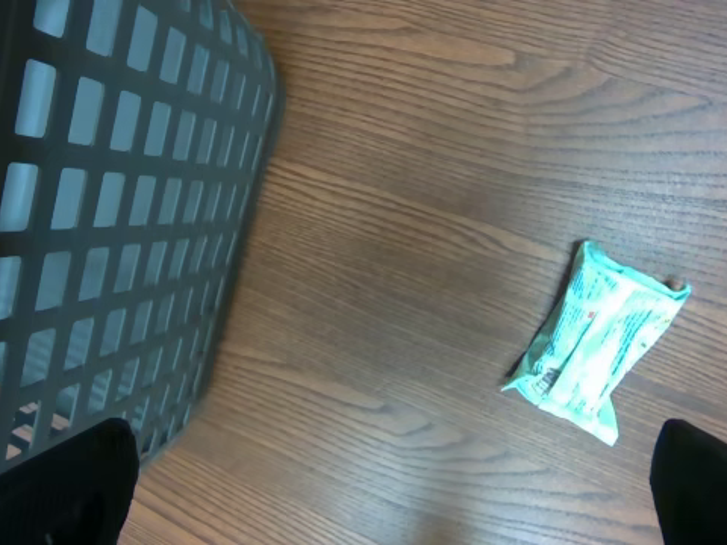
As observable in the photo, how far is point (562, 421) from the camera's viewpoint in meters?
0.363

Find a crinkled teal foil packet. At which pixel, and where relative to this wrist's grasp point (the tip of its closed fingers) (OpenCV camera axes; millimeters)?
[599,341], offset (162, 14, 242)

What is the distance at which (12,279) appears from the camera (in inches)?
7.45

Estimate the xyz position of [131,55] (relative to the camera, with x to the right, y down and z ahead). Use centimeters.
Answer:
(-9.8, -9.2, 21.1)

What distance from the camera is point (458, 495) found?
392mm

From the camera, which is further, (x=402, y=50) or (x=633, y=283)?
(x=402, y=50)

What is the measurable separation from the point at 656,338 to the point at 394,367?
0.192 meters

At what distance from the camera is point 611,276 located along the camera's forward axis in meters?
0.331

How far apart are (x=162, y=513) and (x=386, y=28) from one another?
48.2cm

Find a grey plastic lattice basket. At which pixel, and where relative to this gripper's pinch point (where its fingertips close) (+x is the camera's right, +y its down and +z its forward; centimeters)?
(97, 227), offset (-12.4, -5.4, 13.4)

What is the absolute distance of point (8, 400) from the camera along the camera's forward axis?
0.207 meters

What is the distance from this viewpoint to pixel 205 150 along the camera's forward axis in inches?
11.93

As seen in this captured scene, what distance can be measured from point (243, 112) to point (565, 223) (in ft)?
0.781

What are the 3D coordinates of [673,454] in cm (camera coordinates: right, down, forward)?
(5.3, 3.1, 8.1)

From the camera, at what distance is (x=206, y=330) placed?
40.1 cm

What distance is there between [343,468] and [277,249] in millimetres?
195

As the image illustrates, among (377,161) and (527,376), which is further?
(377,161)

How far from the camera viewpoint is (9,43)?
6.03 inches

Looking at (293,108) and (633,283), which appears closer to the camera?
(633,283)
